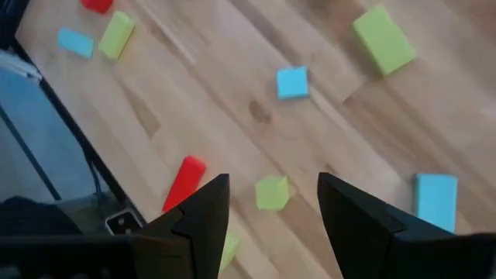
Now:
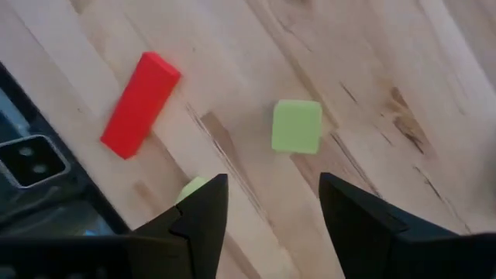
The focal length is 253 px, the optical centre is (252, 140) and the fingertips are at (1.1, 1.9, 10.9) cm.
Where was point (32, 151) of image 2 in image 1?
[124, 220]
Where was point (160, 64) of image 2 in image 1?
[194, 162]
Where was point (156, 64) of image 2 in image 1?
[192, 162]
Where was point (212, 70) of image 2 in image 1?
[223, 163]
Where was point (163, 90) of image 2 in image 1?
[196, 177]
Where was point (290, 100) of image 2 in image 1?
[269, 176]
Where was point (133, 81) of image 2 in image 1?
[179, 174]
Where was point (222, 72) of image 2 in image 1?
[229, 164]
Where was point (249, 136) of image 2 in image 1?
[249, 200]
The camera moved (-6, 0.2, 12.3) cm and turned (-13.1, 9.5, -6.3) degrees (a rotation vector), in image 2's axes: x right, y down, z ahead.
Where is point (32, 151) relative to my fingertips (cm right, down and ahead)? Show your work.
Same point in image 1: (124, 220)
Lens distortion: small
Corrected for the turn = (124, 220) rotated by (13.1, -9.5, 6.3) degrees = (67, 147)
Parallax in x = 67 - 32 = 35 px
Pixels from centre = 67 - 252 = -185 px
Depth = (focal length * move right - pixels from centre * move ahead) / parallax = (253 * (-6) - (-185) * 12.3) / 35 = (-1518 - (-2275.5)) / 35 = 757.5 / 35 = 21.6 cm
Right of the camera ≈ -19.1 cm
Down from the camera ≈ 1.0 cm
From the fingertips = (right, down, depth) - fingertips = (-19.1, 1.0, 21.6) - (1.1, 1.9, 10.9) = (-20.2, -0.9, 10.7) cm
Between the fingers? no
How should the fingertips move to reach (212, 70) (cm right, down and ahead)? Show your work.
Same point in image 1: (223, 163)
Lens distortion: small
Corrected for the turn = (223, 163) rotated by (13.1, -9.5, 6.3) degrees = (180, 99)
Parallax in x = 180 - 212 = -32 px
Pixels from centre = 180 - 252 = -72 px
Depth = (focal length * move right - pixels from centre * move ahead) / parallax = (253 * (-6) - (-72) * 12.3) / (-32) = (-1518 - (-885.6)) / (-32) = -632.4 / (-32) = 19.8 cm
Right of the camera = (x - centre x) * depth / focal length = (212 - 252) * 19.8 / 253 = -3.1 cm
Down from the camera = (y - centre y) * depth / focal length = (70 - 140) * 19.8 / 253 = -5.5 cm
From the fingertips = (right, down, depth) - fingertips = (-3.1, -5.5, 19.8) - (1.1, 1.9, 10.9) = (-4.2, -7.4, 8.9) cm
Between the fingers? no
